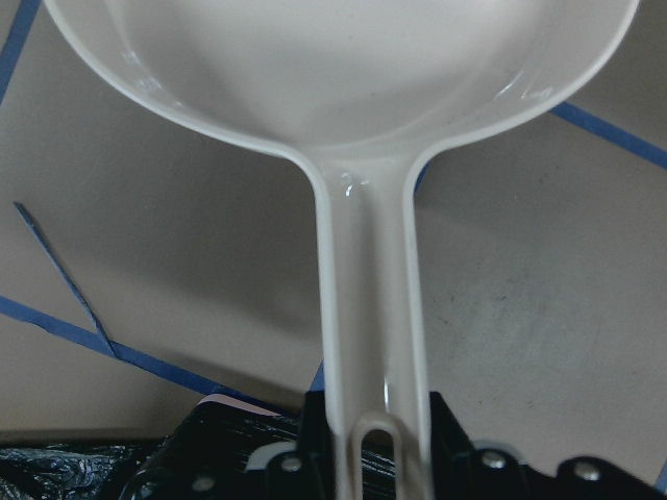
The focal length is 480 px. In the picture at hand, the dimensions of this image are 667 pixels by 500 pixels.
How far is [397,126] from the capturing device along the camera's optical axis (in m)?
0.210

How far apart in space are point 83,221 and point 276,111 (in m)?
0.146

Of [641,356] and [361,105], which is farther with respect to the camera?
[641,356]

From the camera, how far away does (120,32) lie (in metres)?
0.189

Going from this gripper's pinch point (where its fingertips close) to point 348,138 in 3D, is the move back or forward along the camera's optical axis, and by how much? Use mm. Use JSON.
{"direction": "forward", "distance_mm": 48}

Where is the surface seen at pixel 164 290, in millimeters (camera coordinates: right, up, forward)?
(-102, -23, 287)

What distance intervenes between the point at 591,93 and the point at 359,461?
0.274 meters

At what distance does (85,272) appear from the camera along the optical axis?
28.4cm

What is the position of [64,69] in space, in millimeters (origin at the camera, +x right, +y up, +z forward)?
(-154, 104, 273)

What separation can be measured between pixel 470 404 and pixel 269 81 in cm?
22.5

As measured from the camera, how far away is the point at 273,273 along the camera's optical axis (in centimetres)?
29.0

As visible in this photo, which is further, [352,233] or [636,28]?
[636,28]

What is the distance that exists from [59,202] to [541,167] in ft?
0.936

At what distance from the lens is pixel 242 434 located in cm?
25.2

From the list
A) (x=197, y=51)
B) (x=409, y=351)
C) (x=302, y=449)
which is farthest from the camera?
(x=197, y=51)

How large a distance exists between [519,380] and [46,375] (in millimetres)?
289

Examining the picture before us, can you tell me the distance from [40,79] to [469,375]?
30.7cm

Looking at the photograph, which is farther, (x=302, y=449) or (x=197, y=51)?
(x=197, y=51)

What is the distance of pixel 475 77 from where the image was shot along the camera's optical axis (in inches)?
8.22

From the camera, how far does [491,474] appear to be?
105mm

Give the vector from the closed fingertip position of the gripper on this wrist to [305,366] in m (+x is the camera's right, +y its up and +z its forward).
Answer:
(-0.031, -0.012, 0.135)

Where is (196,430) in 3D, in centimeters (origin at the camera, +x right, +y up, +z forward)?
(-7.1, -9.1, 24.5)

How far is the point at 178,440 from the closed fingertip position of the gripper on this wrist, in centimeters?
12.2

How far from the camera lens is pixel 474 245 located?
0.295 metres

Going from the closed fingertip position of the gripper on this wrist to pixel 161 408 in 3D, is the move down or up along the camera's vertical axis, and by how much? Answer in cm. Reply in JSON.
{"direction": "down", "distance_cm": 3.8}

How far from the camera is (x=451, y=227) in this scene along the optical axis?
0.293 metres

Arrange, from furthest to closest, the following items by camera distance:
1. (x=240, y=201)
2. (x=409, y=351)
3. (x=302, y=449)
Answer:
(x=240, y=201)
(x=409, y=351)
(x=302, y=449)
